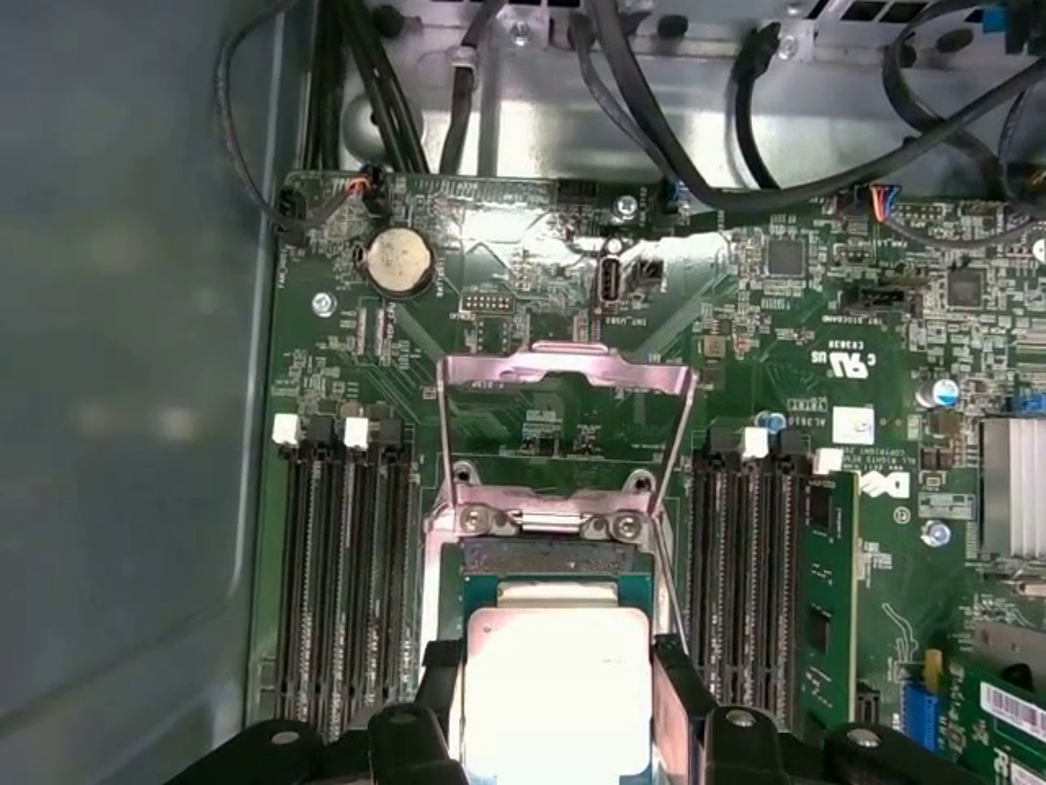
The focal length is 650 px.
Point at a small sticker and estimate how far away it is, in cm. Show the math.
Location: (852, 421)
Edges: (832, 426), (873, 426)
Span in the image = 873 - 832 = 41 px
Actual span: about 1.3 cm
Distance = focal length * actual span / span in the image = 650 * 1.3 / 41 = 20.6 cm
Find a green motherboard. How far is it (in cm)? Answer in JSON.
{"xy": [819, 327], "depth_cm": 20.5}
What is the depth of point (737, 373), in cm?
20.4
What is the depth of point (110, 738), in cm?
13.6
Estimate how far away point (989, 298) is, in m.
0.206
